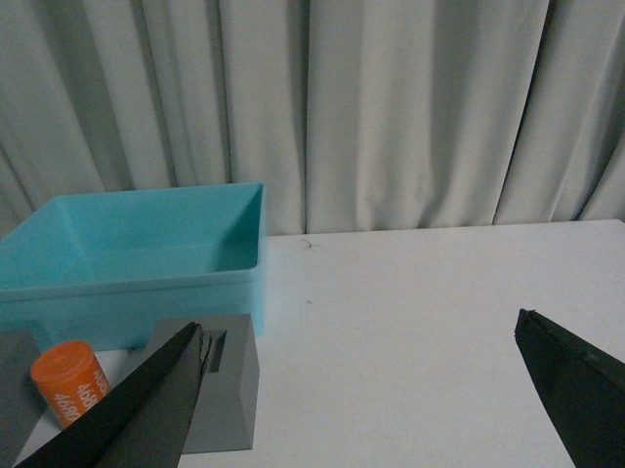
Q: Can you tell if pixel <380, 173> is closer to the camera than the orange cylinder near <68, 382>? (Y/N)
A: N
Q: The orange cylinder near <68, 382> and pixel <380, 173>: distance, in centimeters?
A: 48.1 cm
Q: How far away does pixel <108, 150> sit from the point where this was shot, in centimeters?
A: 57.3 cm
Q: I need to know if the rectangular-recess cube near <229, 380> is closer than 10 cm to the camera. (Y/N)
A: N
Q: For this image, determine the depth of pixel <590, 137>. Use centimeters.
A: 59.0 cm
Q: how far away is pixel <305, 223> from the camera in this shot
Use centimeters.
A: 66.0 cm
